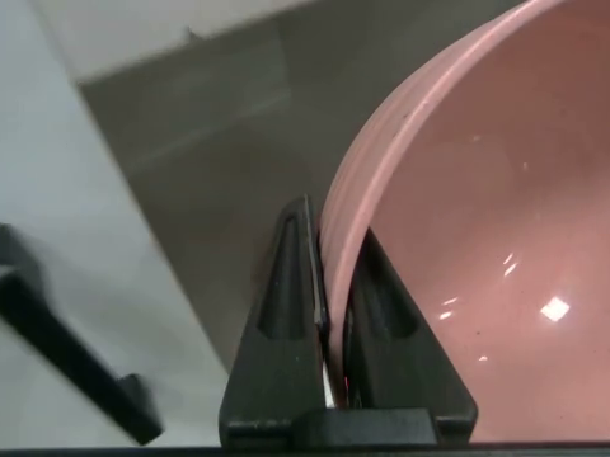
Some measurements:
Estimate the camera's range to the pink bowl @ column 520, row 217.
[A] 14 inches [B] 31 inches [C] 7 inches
C
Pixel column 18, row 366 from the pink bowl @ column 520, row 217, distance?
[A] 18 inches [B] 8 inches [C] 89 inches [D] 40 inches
B
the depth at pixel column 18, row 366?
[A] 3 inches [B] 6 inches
B
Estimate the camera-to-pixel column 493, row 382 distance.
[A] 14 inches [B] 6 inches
B
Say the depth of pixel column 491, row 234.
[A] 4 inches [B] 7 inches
B
